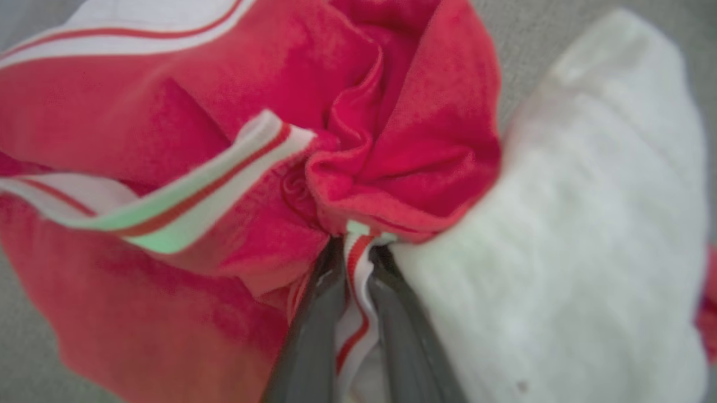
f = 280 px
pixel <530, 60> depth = 12 centimetres.
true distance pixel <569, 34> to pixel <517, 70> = 3 centimetres.
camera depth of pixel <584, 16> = 12 centimetres.
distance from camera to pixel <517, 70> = 12 centimetres.
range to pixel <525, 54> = 12 centimetres.
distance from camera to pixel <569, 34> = 12 centimetres.
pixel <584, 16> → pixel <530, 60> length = 4 centimetres.
